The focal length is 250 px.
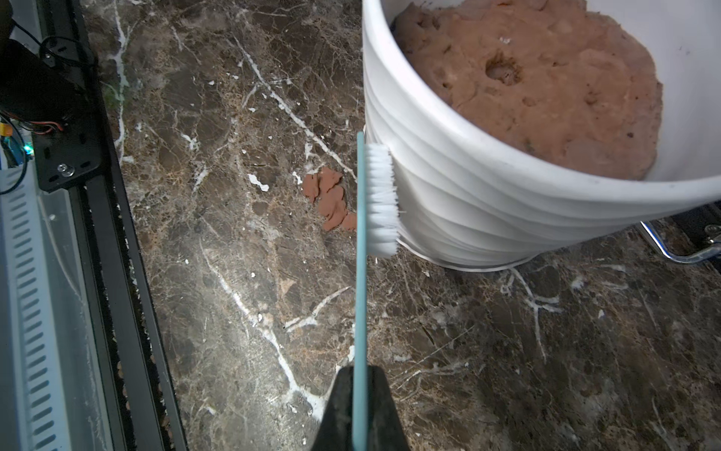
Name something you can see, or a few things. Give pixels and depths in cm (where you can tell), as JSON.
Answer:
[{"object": "black rail", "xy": [78, 156], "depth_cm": 28.7}, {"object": "teal brush", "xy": [361, 254]}]

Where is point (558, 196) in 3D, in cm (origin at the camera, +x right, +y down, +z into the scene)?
(6.8, -1.1, 8.4)

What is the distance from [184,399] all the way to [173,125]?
0.28 metres

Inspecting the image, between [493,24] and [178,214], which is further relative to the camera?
[178,214]

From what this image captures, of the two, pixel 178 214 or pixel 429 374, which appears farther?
pixel 178 214

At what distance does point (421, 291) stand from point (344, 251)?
84 millimetres

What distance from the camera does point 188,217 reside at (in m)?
0.27

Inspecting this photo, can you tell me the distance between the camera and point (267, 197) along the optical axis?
27.7 centimetres

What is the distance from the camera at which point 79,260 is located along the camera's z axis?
263 millimetres

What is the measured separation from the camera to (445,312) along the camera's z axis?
0.790 ft

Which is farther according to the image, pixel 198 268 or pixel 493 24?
pixel 198 268

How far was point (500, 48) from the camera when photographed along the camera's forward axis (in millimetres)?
156

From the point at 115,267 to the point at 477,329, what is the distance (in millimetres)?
370

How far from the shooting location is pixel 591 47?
0.16 m

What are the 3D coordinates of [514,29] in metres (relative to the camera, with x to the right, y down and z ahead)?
(0.101, -0.120, 0.161)

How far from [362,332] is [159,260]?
27.4 cm

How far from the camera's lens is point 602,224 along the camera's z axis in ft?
0.31

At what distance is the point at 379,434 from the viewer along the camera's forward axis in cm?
6.2
